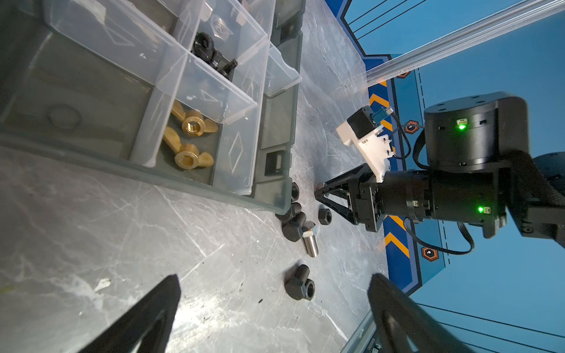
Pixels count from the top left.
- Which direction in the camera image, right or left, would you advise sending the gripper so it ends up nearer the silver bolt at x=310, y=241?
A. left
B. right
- B
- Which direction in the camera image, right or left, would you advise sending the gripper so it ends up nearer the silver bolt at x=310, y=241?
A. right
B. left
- A
